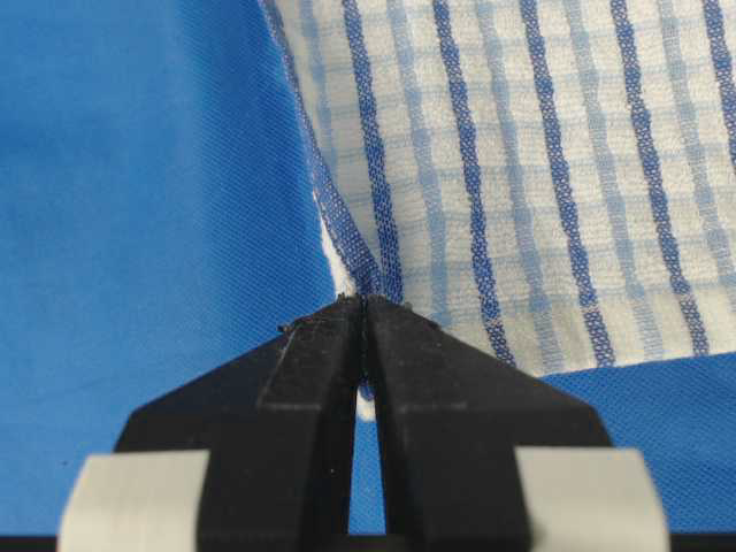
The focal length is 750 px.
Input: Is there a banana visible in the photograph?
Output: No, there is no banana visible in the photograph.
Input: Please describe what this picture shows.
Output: A black gripper with pale patches on its fingers is positioned at the edge of a striped cloth, which lies on a blue fabric surface.
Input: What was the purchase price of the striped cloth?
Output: The purchase price of the cloth cannot be determined from the photograph.
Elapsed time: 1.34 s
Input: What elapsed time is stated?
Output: 1.34 s
Input: Depth reading at the surface at (635, 41)? No need to be exact.
Output: Roughly 0.22 m
Input: From where the camera stands, is the towel at (541, 173) or the surface at (130, 44) closer?
Output: The towel at (541, 173)
Input: Compute the norm of the vector from the surface at (708, 293) to the surface at (484, 159). No need to be exact.
Output: Roughly 0.07 m
